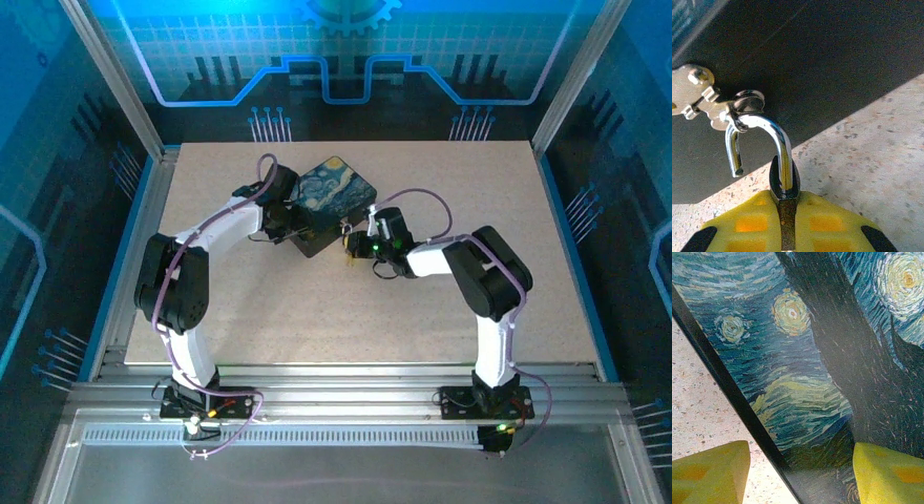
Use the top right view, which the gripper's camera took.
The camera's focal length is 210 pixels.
distance pixel <745, 122> and the single silvery hasp seen at <679, 94>
Options: 2.3 centimetres | 4.4 centimetres
Answer: 2.3 centimetres
distance pixel <918, 152> and pixel <740, 109>
Options: 34.8 centimetres | 16.3 centimetres | 3.6 centimetres | 7.6 centimetres
Answer: 7.6 centimetres
distance pixel <766, 63> and pixel <765, 33>
Options: 2.2 centimetres | 1.0 centimetres | 10.2 centimetres | 4.7 centimetres
Answer: 1.0 centimetres
distance pixel <746, 137> and pixel <754, 137>
Give it in centimetres.
Answer: 0.4 centimetres
Say which is more distant from the camera: the single silvery hasp seen at <679, 94> or pixel <918, 152>.
Options: the single silvery hasp seen at <679, 94> | pixel <918, 152>
Answer: pixel <918, 152>
